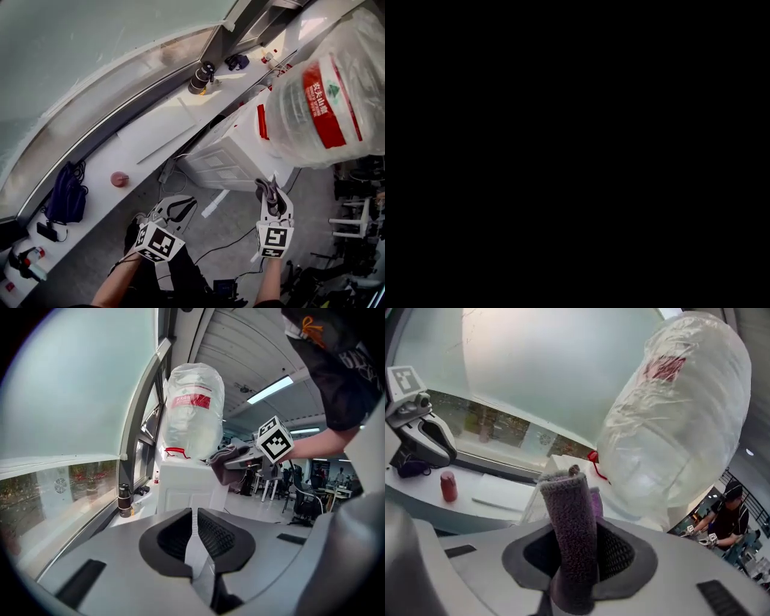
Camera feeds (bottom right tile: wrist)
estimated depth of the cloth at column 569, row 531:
0.069 m
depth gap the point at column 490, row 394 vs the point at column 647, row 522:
0.220 m
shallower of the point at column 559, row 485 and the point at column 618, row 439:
the point at column 559, row 485
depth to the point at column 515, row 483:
0.651 m
